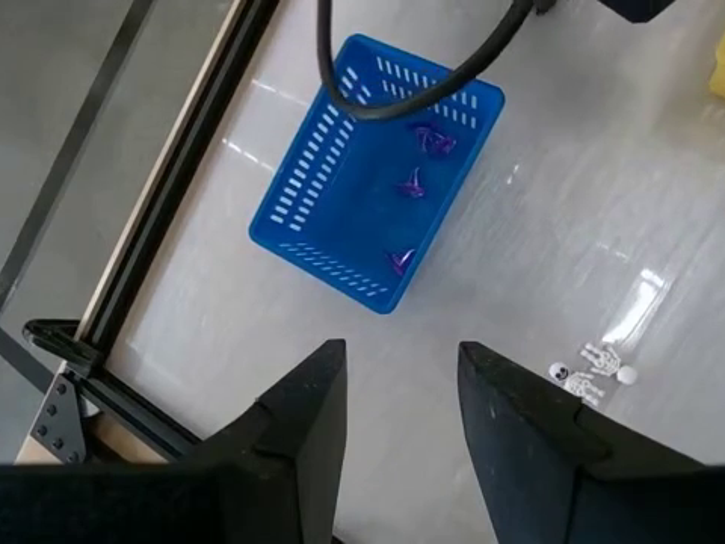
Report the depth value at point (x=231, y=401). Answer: I'd say 38.6 cm.
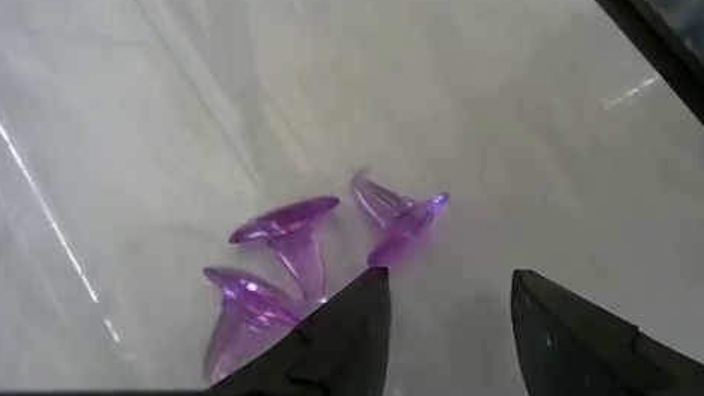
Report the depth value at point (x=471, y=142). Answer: I'd say 12.2 cm.
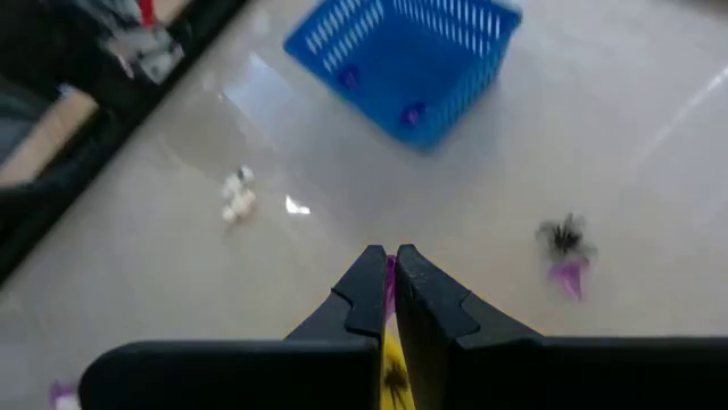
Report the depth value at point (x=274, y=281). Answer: I'd say 30.7 cm.
